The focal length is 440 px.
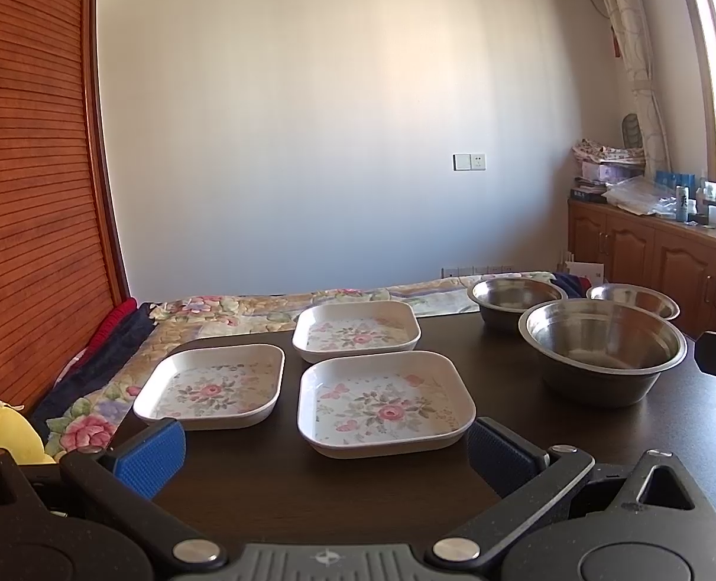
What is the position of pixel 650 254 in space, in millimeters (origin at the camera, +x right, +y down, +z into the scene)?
(1229, -173, 1549)

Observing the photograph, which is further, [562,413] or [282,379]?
[282,379]

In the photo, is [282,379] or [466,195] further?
[466,195]

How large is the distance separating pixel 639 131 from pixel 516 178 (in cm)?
79.2

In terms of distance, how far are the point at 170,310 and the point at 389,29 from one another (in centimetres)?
169.2

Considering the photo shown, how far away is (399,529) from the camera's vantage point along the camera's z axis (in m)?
0.245

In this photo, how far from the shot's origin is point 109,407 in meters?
0.765

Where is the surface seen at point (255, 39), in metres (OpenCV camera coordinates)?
(-0.490, -1.269, 1.906)

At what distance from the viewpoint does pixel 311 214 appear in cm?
217.2

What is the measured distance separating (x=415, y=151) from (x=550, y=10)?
119.7cm

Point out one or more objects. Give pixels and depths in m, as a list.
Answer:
- table (503, 383): 0.408 m

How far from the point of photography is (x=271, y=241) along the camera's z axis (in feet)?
7.202

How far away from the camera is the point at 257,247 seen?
7.212ft

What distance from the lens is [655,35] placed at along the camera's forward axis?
1535 millimetres

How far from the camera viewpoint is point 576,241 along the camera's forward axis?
7.150ft

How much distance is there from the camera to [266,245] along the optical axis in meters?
2.199

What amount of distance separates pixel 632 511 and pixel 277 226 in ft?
7.191

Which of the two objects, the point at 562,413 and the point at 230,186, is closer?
the point at 562,413
